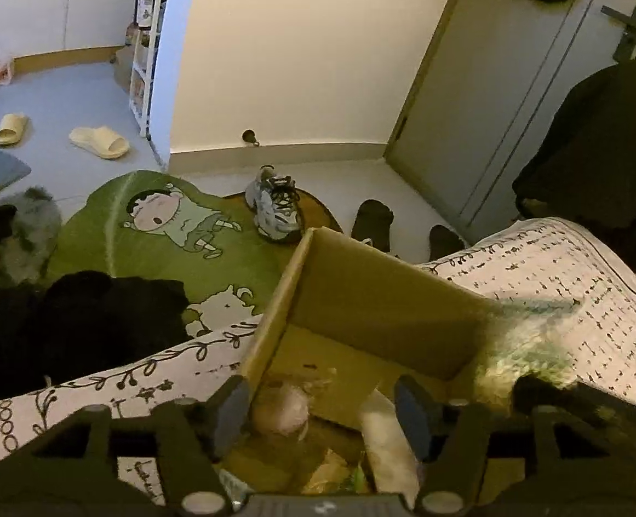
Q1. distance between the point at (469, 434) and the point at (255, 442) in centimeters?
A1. 19.1 centimetres.

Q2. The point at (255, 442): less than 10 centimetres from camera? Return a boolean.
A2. False

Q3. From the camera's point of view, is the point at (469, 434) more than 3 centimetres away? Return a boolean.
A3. True

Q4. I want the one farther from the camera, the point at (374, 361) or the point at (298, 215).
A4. The point at (298, 215).

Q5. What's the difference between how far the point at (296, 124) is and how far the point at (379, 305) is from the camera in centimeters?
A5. 109.2 centimetres.

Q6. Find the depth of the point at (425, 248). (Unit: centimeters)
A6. 131.8 centimetres.

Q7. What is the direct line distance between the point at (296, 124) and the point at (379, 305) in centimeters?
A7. 120.7 centimetres.

